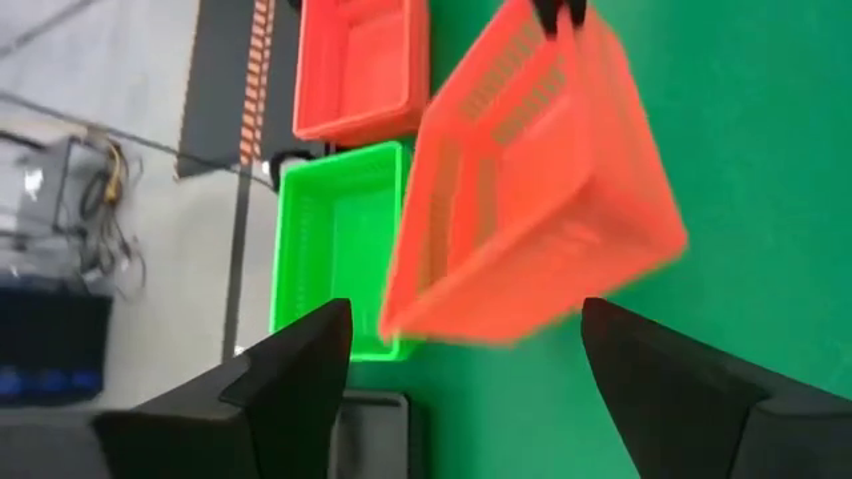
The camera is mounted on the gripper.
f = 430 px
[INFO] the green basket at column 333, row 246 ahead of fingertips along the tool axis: 262 millimeters
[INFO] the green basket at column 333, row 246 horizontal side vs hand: left
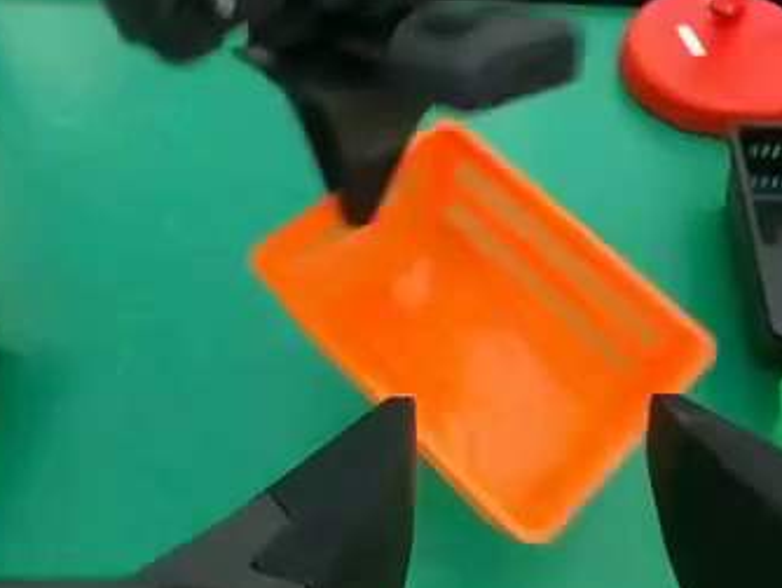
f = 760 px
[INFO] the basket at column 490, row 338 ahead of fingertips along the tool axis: 234 millimeters
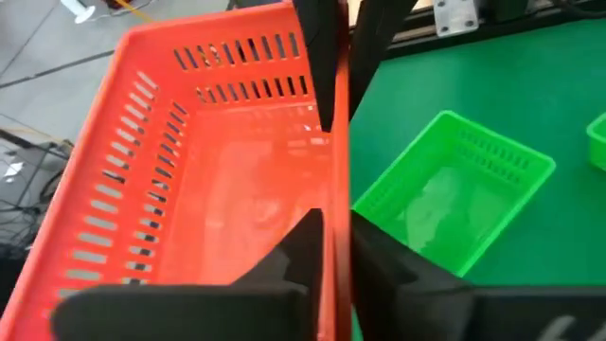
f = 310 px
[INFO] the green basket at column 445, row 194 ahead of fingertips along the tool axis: 209 millimeters
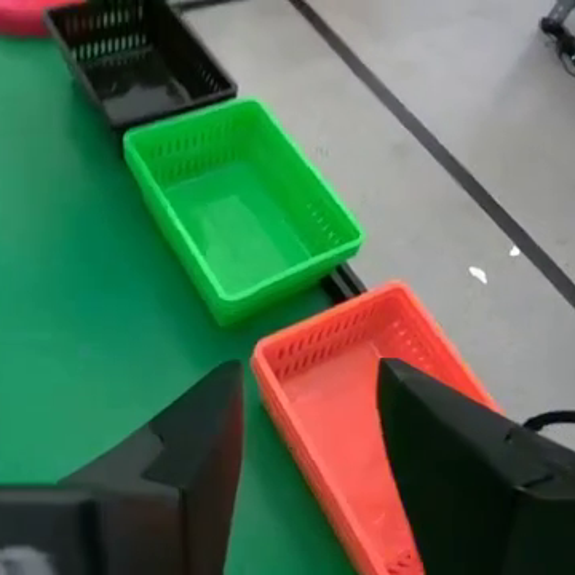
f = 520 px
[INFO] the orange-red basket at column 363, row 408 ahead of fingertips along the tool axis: 201 millimeters
